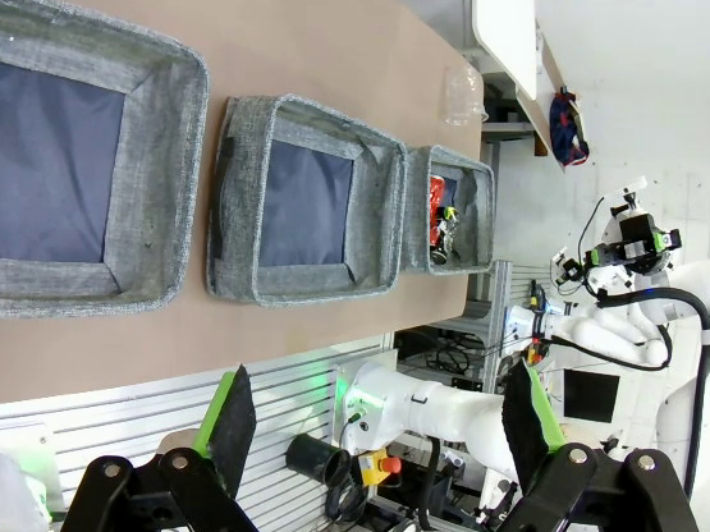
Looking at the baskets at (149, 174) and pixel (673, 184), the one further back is pixel (673, 184).
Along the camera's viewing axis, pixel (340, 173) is 66 cm out.
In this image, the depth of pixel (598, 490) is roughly 9 cm.
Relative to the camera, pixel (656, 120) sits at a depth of 279 cm.
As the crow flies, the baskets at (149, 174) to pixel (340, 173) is 31 cm.
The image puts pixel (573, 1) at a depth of 208 cm.
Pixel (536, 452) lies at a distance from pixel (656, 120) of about 362 cm.
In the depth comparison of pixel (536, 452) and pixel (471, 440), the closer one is pixel (536, 452).
